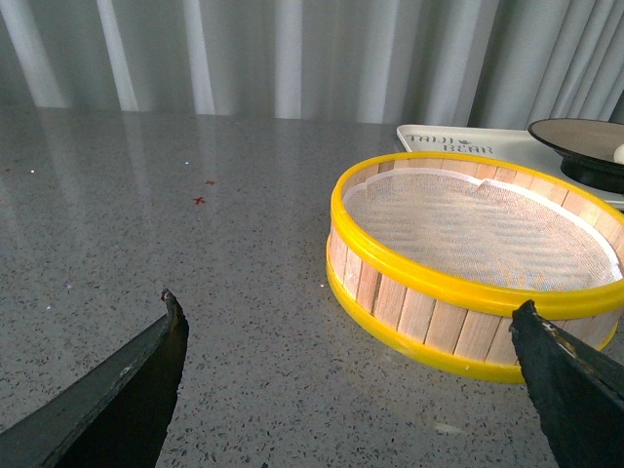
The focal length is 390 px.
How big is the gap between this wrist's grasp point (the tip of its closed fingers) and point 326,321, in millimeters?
170

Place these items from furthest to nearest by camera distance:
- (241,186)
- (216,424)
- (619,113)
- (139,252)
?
(619,113) → (241,186) → (139,252) → (216,424)

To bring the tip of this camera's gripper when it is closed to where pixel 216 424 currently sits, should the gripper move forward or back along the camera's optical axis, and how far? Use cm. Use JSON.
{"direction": "forward", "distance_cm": 9.8}

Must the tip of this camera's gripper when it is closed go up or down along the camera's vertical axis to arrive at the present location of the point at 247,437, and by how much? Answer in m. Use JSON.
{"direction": "down", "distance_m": 0.078}

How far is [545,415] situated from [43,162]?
58.7 cm

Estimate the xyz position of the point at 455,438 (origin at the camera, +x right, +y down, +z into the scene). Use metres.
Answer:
(0.075, 0.103, 0.199)

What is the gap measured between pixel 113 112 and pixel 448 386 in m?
0.745

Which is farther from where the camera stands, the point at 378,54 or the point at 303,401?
the point at 378,54

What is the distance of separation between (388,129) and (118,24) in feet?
1.566

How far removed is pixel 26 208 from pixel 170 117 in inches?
14.61

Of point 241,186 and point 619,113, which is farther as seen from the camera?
point 619,113

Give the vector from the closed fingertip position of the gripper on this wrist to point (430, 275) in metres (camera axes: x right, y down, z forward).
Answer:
(0.057, -0.002, 0.113)

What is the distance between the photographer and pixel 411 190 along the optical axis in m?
0.377

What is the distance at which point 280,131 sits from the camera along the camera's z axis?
0.663 metres

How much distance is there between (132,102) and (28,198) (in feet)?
1.113

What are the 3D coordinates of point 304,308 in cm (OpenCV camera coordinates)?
(-0.5, 4.9, 27.9)

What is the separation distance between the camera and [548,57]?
62.4cm

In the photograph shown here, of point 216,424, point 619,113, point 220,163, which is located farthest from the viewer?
point 619,113

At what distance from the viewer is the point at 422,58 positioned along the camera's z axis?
662mm

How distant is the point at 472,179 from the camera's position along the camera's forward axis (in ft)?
1.254

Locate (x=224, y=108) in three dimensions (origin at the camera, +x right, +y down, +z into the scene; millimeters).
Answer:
(-155, -235, 694)

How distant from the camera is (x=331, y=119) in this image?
72.4 centimetres

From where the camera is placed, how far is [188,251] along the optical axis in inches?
13.24

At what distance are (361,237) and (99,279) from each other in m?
0.204

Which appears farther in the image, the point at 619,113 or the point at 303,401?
the point at 619,113

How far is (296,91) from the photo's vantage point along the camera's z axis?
2.212 ft

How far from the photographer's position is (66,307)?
27.0cm
